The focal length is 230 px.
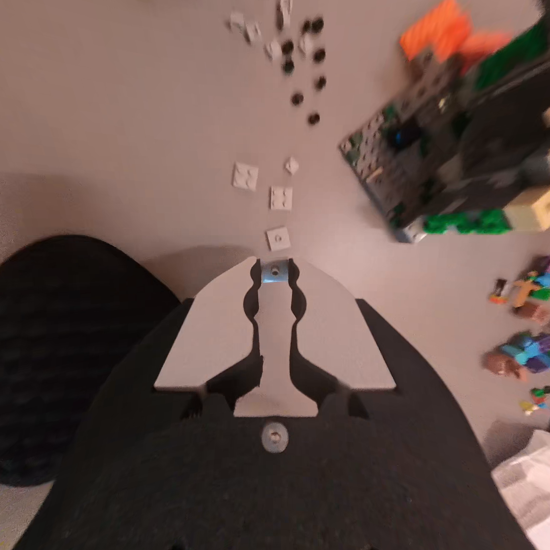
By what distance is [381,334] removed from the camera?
79 mm

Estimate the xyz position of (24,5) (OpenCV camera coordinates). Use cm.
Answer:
(-14.8, -15.9, 13.6)

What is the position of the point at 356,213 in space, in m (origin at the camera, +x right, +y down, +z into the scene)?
(0.067, -0.050, 0.189)

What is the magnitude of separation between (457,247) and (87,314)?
0.300 m

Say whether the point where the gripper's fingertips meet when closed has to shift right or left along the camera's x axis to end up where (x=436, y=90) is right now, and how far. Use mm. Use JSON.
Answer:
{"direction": "right", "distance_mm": 123}

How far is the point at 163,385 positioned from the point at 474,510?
70 mm

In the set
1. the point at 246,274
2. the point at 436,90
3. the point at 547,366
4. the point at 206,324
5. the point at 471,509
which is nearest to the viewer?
the point at 471,509

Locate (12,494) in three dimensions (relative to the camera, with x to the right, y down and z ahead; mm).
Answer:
(-209, 174, 184)

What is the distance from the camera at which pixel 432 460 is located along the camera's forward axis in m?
0.046

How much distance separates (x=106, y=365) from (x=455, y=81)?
0.330 m

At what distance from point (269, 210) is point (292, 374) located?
13.1 centimetres

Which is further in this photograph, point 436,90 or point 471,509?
point 436,90

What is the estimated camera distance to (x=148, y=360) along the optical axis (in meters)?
0.070

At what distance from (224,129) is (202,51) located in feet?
0.159

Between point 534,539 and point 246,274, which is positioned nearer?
point 246,274

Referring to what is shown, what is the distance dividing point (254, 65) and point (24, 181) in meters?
0.172

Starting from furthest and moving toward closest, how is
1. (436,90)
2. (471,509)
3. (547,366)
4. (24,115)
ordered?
1. (547,366)
2. (436,90)
3. (24,115)
4. (471,509)

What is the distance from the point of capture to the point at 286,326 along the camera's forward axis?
19.7cm

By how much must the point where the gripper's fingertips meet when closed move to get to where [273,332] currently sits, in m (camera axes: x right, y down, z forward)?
(-0.001, 0.057, 0.052)

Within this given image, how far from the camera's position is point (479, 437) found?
9.99 inches

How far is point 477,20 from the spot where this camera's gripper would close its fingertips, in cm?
24.6

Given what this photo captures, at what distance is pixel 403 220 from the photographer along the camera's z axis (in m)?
0.191

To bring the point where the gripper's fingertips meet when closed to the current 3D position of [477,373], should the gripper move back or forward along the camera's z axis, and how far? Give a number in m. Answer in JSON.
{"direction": "forward", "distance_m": 0.094}

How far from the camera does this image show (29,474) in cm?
16.4

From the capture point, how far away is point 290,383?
0.679 ft

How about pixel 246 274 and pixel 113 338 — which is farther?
pixel 113 338

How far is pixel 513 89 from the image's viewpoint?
0.150 m
